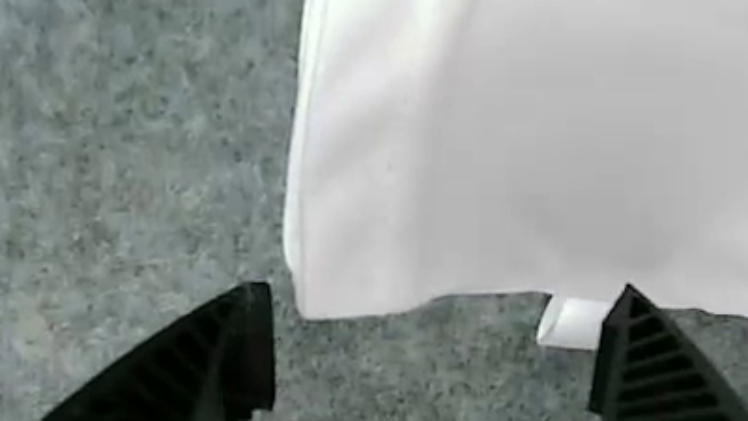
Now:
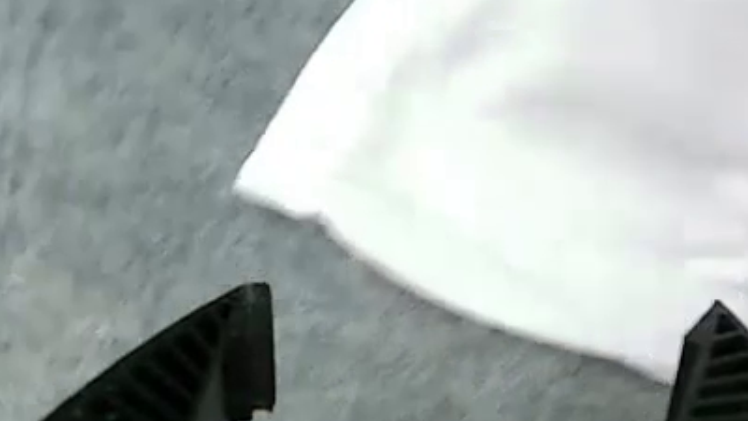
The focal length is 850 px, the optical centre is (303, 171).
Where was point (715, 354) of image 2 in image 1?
on the gripper
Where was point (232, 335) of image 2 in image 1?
on the gripper
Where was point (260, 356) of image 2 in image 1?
on the gripper
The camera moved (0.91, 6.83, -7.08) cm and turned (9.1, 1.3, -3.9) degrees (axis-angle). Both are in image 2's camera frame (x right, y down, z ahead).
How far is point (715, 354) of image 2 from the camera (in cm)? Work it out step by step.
Same point in image 1: it moves with the camera, so can't triangulate
Estimated depth ≈ 10.7 cm
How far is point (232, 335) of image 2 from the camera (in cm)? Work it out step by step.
Same point in image 1: it moves with the camera, so can't triangulate
Estimated depth ≈ 11.8 cm
